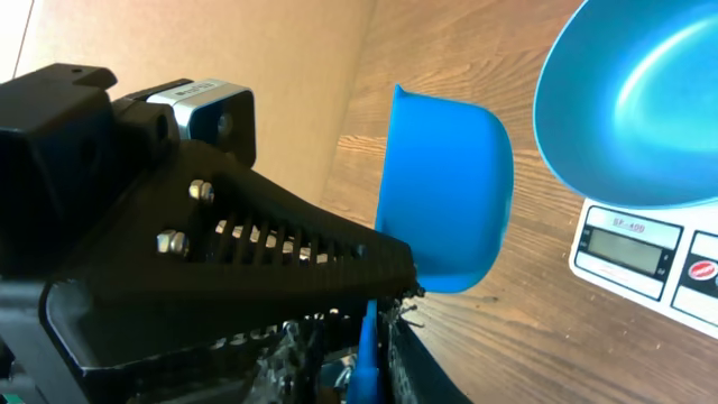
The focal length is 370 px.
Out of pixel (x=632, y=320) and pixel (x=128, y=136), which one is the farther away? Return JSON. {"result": "pixel (x=632, y=320)"}
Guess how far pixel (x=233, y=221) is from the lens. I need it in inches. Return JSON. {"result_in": 4.0}
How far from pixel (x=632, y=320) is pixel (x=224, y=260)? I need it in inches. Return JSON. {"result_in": 12.6}
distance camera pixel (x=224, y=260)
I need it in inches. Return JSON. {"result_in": 3.3}
